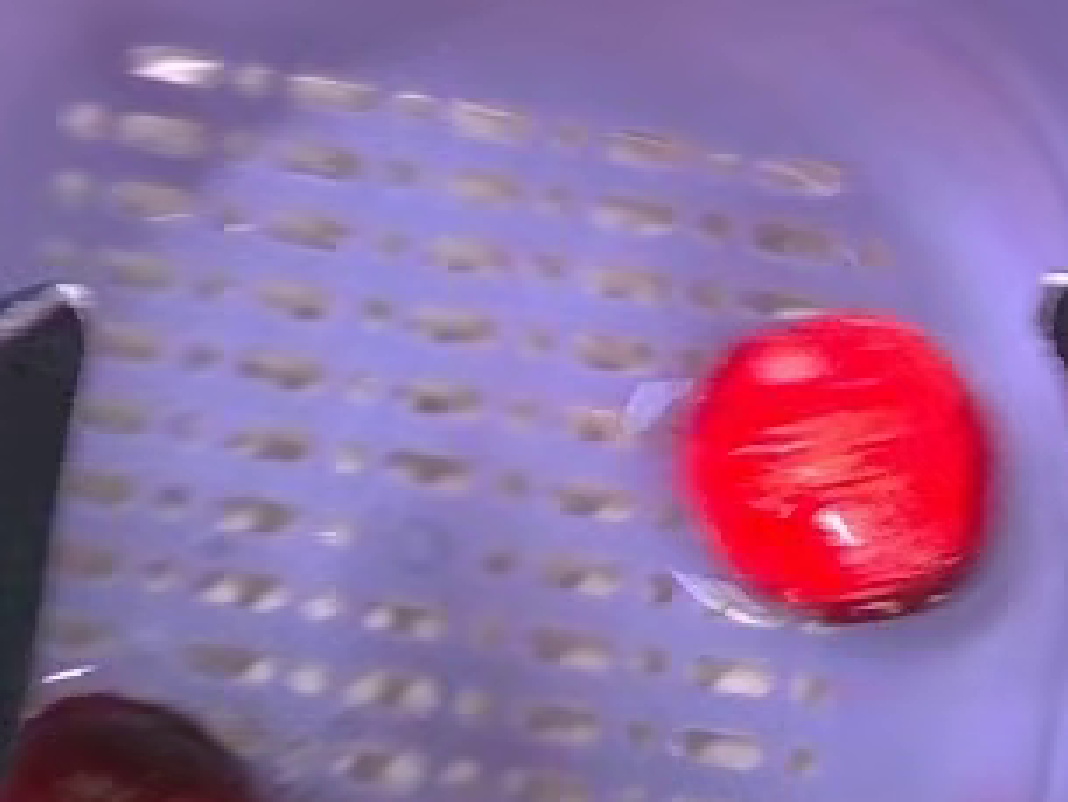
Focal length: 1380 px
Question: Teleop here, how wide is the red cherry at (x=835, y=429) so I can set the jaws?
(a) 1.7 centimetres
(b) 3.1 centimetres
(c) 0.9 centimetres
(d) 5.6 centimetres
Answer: (b) 3.1 centimetres

